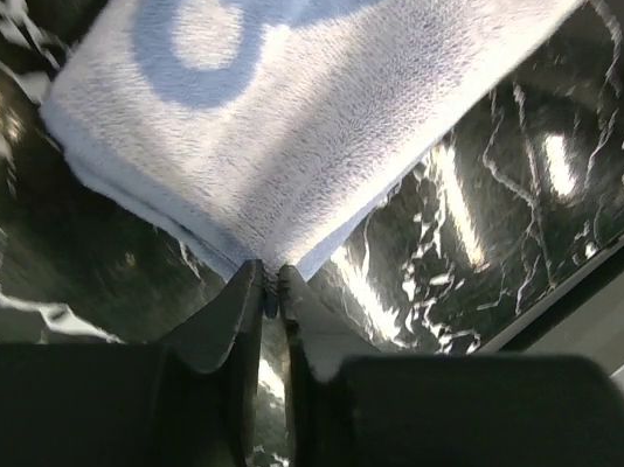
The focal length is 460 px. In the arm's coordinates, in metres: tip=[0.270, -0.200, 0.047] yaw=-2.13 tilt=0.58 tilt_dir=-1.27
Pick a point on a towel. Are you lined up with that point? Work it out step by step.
Towel: at (263, 78)
Going straight down, the gripper lands at: (270, 275)
Error right in the image: about 0.004 m
Error up in the image: about 0.059 m
Image right, in the arm's axes = (cos(yaw), sin(yaw)) = (cos(-2.13), sin(-2.13)) = (-0.531, -0.848)
Image up, in the arm's axes = (-sin(yaw), cos(yaw)) = (0.848, -0.531)
Move = error right * image right + error up * image up = 0.004 * (-0.531, -0.848) + 0.059 * (0.848, -0.531) = (0.048, -0.035) m
Goal = tip + move = (0.270, -0.200) + (0.048, -0.035) = (0.318, -0.235) m
Distance to move = sqrt(0.048^2 + (-0.035)^2) = 0.059 m
Lined up (within 0.02 m)? 0.059 >= 0.02, so no
